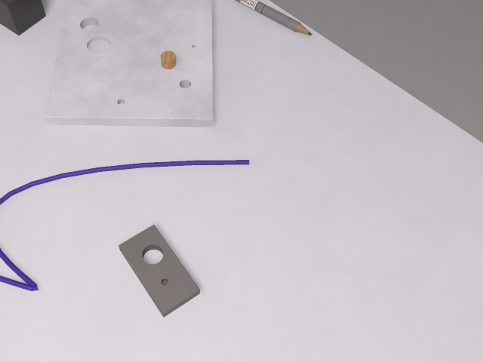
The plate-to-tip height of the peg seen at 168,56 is 1 cm.
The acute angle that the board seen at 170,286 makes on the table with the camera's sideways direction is 53°.
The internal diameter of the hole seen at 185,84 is 1 cm.
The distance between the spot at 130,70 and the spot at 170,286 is 21 cm.
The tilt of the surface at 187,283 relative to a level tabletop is 0°.
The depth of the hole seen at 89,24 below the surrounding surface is 1 cm.
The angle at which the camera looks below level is 58°.
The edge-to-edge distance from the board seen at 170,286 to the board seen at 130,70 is 10 cm.
